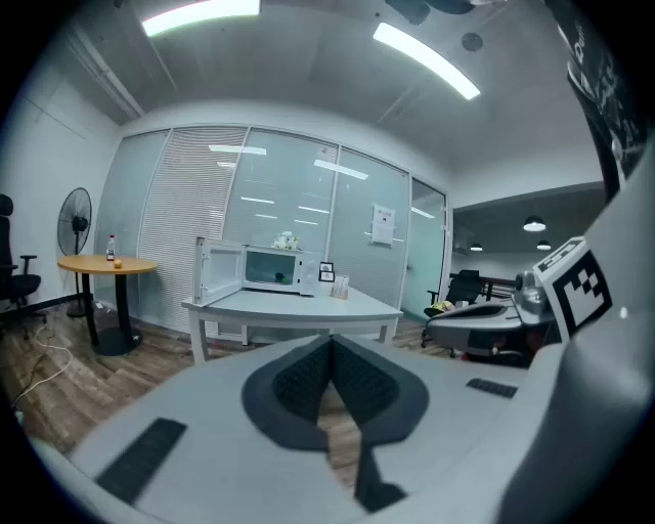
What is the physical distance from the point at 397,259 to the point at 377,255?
0.326 metres

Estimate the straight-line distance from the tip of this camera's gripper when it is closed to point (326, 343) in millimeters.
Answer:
16

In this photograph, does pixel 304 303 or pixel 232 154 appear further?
pixel 232 154

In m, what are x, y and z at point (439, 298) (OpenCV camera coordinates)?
(1.849, 0.619, 2.211)

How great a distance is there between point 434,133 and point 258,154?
10.139 feet

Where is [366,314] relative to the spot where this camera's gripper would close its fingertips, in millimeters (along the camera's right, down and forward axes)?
(166, 188, 554)

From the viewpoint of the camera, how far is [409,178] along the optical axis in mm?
1902

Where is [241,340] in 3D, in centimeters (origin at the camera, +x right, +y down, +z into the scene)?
(-91.7, 83.4, 139.7)

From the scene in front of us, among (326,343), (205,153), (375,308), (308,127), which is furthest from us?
(308,127)

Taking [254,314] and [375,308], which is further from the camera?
[375,308]

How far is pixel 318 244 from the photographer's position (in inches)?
63.02

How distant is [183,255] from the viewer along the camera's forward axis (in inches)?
48.12

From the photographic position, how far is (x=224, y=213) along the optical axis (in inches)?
51.96

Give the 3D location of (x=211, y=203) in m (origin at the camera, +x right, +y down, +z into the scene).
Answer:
(-1.168, -0.582, 1.277)

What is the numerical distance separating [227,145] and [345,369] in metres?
2.089

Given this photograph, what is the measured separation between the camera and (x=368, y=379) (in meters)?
0.068

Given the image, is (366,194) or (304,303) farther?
(366,194)

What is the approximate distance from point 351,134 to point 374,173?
23.79 inches

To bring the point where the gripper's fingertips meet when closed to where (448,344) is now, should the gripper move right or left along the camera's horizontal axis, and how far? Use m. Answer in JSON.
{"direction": "right", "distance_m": 0.115}

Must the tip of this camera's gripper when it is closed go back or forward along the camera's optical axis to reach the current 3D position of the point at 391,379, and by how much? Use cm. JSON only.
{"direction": "back", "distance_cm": 5.4}

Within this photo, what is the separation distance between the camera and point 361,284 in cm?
177.0

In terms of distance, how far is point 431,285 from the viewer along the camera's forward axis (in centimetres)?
219.8

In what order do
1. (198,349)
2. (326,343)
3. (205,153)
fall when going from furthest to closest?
(205,153) > (198,349) > (326,343)

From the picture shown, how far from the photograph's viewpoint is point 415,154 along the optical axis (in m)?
1.955

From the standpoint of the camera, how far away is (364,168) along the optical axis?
1.708 m

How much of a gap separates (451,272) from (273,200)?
296.6cm

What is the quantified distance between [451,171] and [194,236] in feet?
13.443
